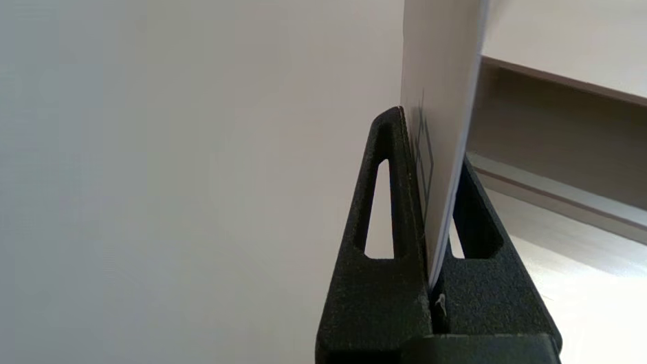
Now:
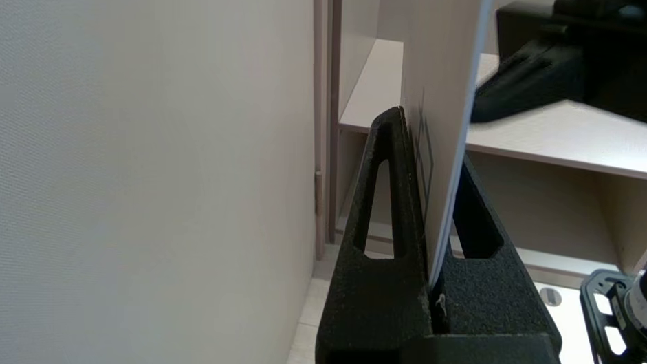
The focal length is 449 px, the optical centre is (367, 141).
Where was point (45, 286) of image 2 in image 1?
[222, 117]
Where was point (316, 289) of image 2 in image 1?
hidden
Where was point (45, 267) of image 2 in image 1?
[223, 101]
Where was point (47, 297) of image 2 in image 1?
[223, 126]
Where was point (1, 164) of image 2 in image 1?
[203, 8]
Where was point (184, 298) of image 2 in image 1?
[316, 171]
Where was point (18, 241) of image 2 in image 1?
[209, 73]
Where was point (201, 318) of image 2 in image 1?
[327, 194]
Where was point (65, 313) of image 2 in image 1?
[233, 144]
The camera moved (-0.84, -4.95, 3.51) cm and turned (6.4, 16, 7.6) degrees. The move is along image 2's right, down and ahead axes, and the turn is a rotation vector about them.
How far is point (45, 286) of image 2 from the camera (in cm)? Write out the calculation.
In image 1: (222, 117)
Lens distortion: small
Corrected for the turn = (222, 117) rotated by (-6.4, -16, -7.6) degrees = (66, 199)
Disparity in y = 199 - 286 = -87 px
Pixels from centre = 199 - 141 = 58 px
Depth = (focal length * move down - pixels from centre * move ahead) / disparity = (449 * (-4.95) - 58 * 3.51) / (-87) = (-2222.55 - 203.58) / (-87) = -2426.13 / (-87) = 27.9 cm
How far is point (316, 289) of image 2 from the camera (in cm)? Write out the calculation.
In image 1: hidden, so can't triangulate
Depth: about 109.6 cm
